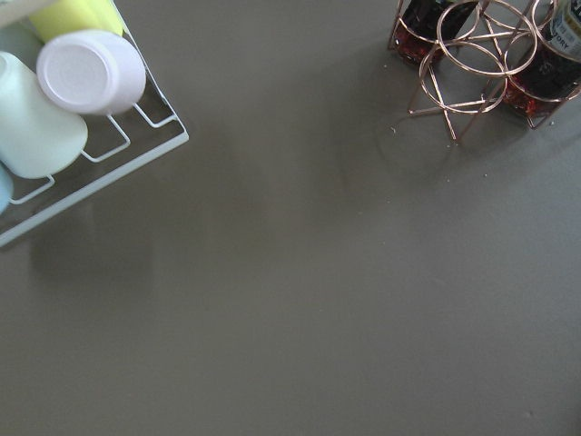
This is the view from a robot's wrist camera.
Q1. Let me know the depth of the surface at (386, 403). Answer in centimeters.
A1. 37.5 centimeters, roughly.

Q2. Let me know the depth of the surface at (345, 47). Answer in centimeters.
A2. 50.1 centimeters, roughly.

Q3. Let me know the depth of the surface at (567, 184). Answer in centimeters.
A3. 44.1 centimeters, roughly.

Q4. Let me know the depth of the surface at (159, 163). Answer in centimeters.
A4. 45.6 centimeters, roughly.

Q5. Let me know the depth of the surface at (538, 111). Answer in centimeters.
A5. 44.9 centimeters, roughly.

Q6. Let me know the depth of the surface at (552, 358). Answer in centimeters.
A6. 38.5 centimeters, roughly.

